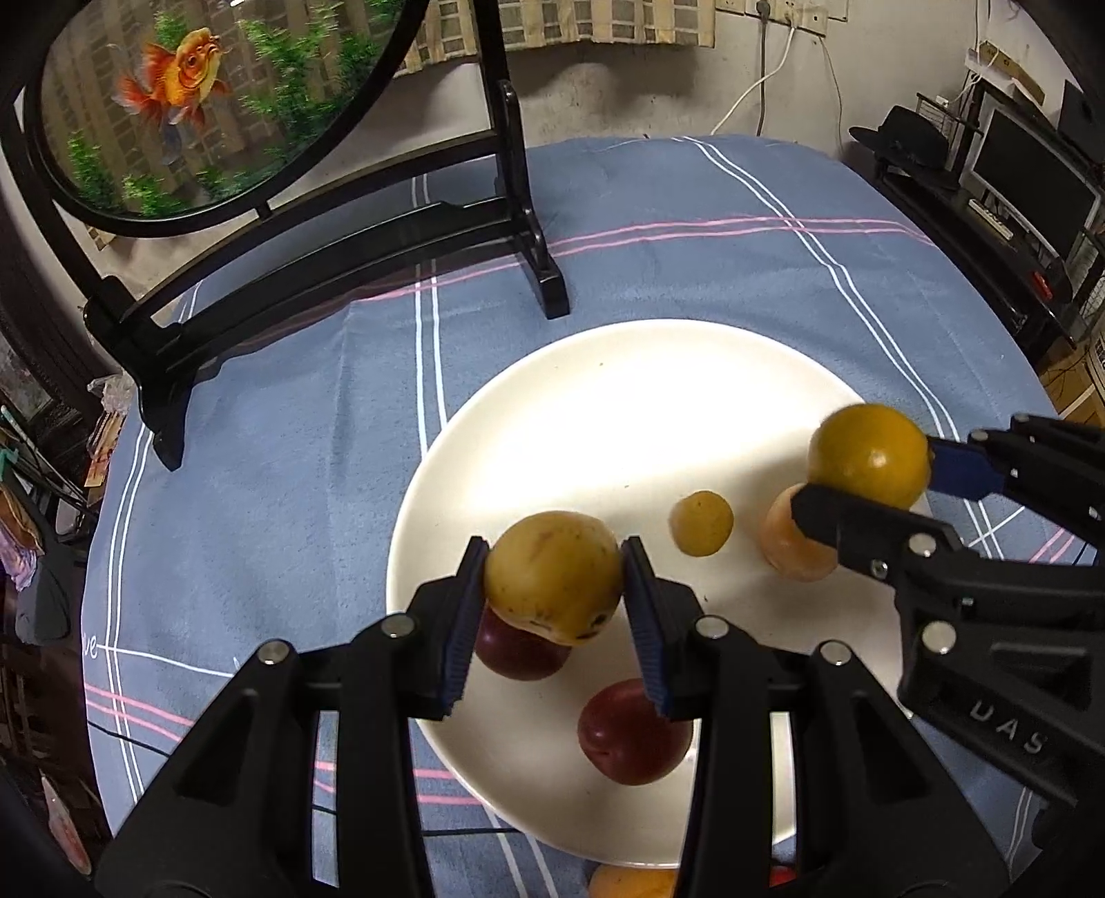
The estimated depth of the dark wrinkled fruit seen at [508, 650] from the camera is 13.5 cm.
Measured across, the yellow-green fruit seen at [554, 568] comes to 3.5 cm.
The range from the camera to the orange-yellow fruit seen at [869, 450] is 9.1 cm.
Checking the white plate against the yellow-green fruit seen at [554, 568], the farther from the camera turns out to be the white plate.
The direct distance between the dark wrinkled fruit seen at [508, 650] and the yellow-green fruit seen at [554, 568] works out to 6.0 cm.
